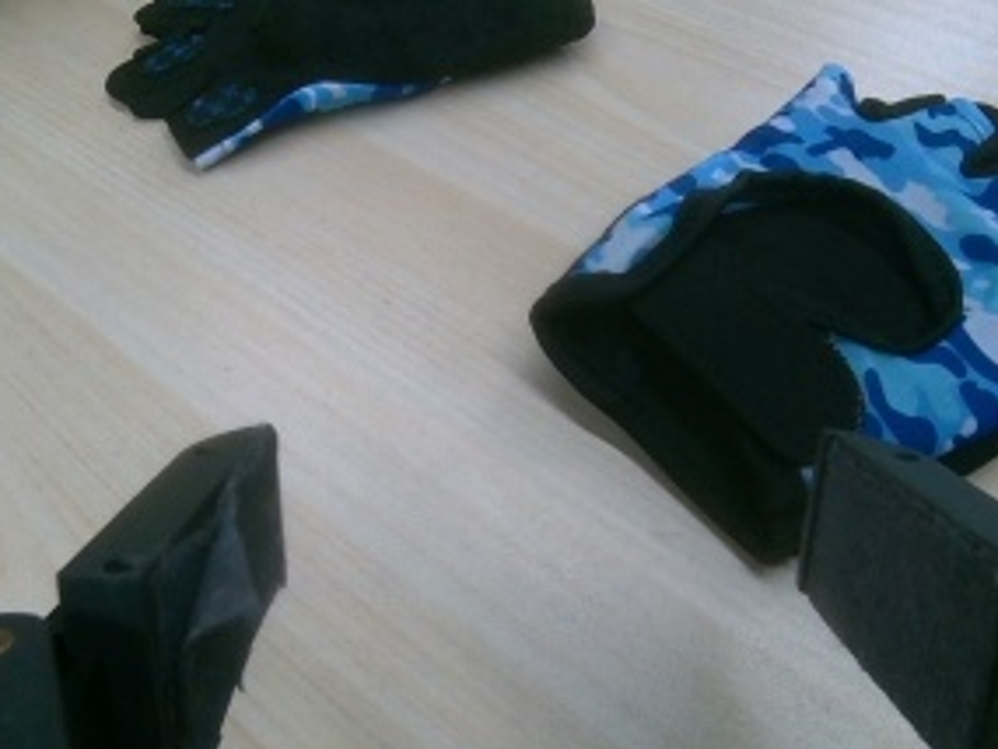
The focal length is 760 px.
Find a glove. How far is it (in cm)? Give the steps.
Location: (884, 281)
Endpoints: (740, 142), (991, 452)
Span in pixels = √((991 − 740)² + (452 − 142)²) = 399 px
True span ≈ 8.3 cm
Depth = focal length × true span / span in pixels = 760 × 8.3 / 399 = 15.8 cm
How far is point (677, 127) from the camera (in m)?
0.189
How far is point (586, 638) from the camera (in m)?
0.129
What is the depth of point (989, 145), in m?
0.166
